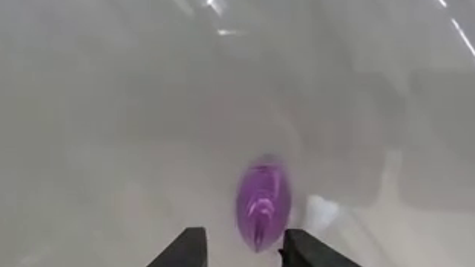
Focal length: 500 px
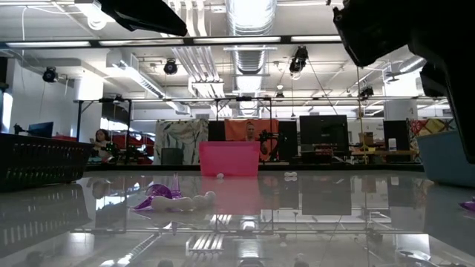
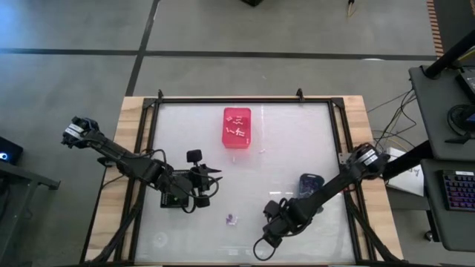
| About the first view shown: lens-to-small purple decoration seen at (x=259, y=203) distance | 13 cm |
